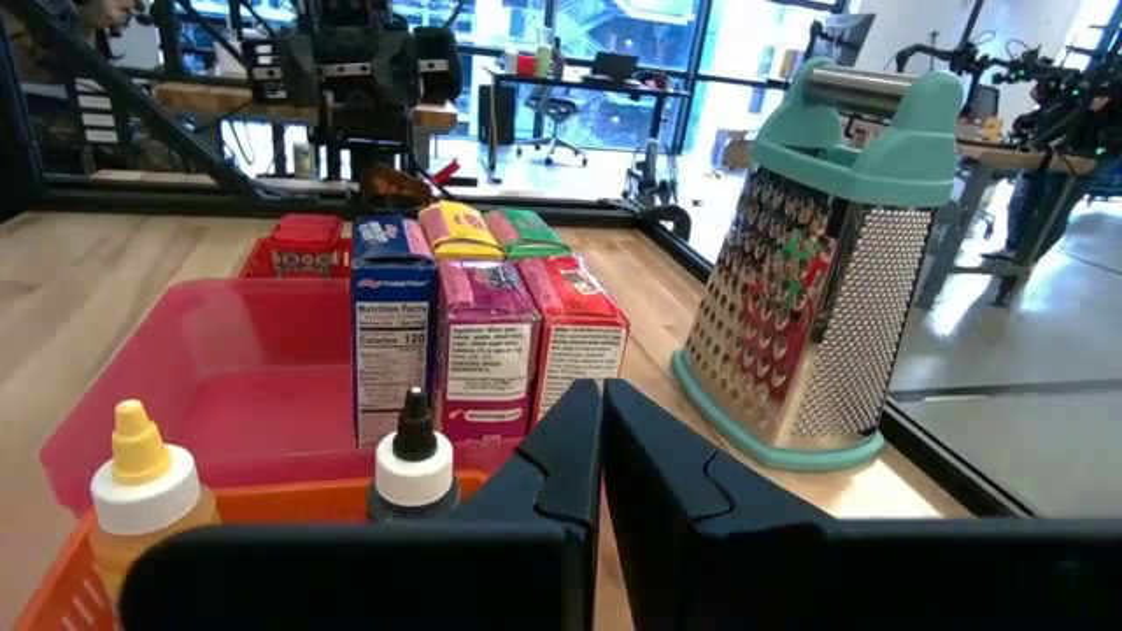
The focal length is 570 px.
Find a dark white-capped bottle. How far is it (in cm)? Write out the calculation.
Pixel: (414, 488)
Endpoints: (376, 454), (451, 454)
Apparent size = 451 - 376 = 75 px
Physical size ≈ 2.5 cm
Depth = focal length · physical size / apparent size = 570 · 2.5 / 75 = 19.0 cm
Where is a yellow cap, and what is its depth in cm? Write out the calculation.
Pixel: (142, 458)
Endpoints: (142, 404), (142, 482)
Apparent size = 482 - 404 = 78 px
Physical size ≈ 2.3 cm
Depth = focal length · physical size / apparent size = 570 · 2.3 / 78 = 16.8 cm
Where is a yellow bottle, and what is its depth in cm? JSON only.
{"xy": [153, 502], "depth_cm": 16.3}
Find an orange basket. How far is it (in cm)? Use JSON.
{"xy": [67, 605], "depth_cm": 17.4}
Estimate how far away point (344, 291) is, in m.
0.400
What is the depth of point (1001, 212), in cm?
338.4
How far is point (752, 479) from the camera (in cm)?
6.8
